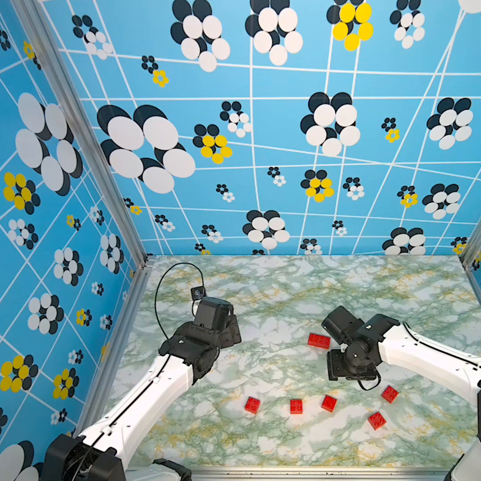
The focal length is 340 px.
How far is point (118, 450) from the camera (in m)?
0.424
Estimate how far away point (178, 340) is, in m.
0.604
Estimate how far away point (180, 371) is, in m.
0.545
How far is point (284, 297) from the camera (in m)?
1.127
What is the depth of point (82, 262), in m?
0.917
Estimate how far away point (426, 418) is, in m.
0.867
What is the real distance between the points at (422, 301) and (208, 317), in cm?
75.9
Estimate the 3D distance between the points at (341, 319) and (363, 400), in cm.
31.4
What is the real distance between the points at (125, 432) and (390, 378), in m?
0.712
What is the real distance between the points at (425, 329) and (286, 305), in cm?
43.3
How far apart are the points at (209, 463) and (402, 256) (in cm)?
92.0
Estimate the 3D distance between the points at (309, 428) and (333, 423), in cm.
6.5
